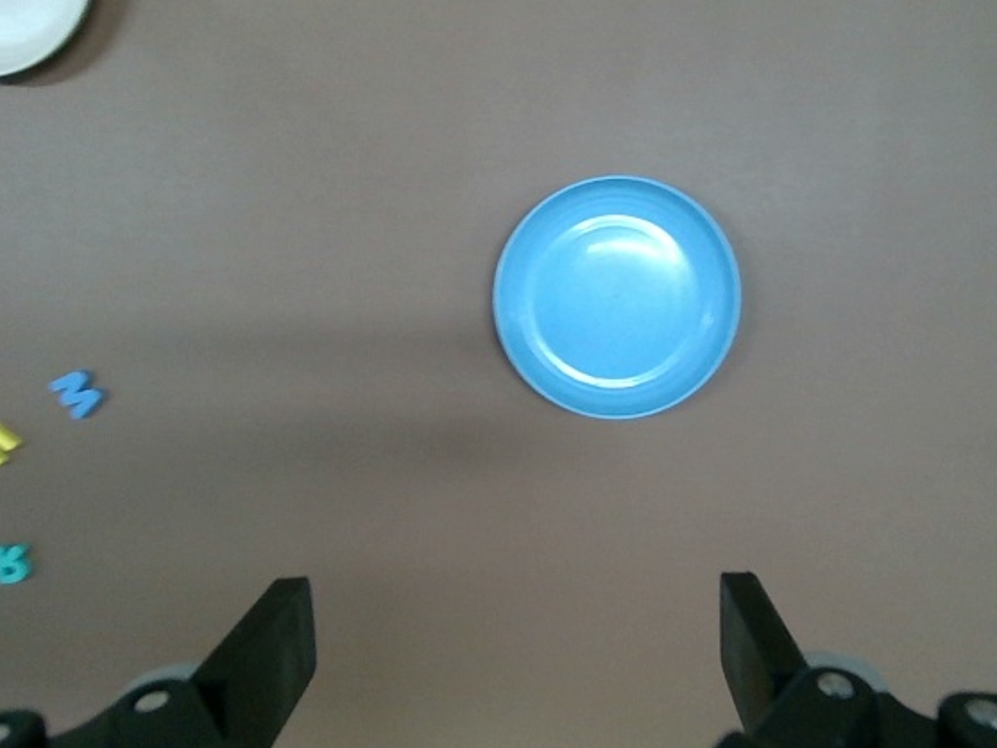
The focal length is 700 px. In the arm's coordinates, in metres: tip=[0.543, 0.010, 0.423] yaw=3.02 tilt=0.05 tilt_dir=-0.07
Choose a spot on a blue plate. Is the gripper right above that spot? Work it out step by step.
Blue plate: pixel (614, 299)
Where the gripper would land: (573, 344)
Error right in the picture ≈ 0.034 m
Error up in the picture ≈ 0.036 m
Picture right, in the arm's axes = (cos(yaw), sin(yaw)) = (cos(3.02), sin(3.02)) = (-0.993, 0.121)
Picture up, in the arm's axes = (-sin(yaw), cos(yaw)) = (-0.121, -0.993)
Move = error right × picture right + error up × picture up = 0.034 × (-0.993, 0.121) + 0.036 × (-0.121, -0.993) = (-0.038, -0.032) m
New position = tip + move = (0.543, 0.010) + (-0.038, -0.032) = (0.505, -0.022) m
Length of the move = √((-0.038)² + (-0.032)²) = 0.050 m
Lined up (within 0.02 m)? 0.050 ≥ 0.02, so no
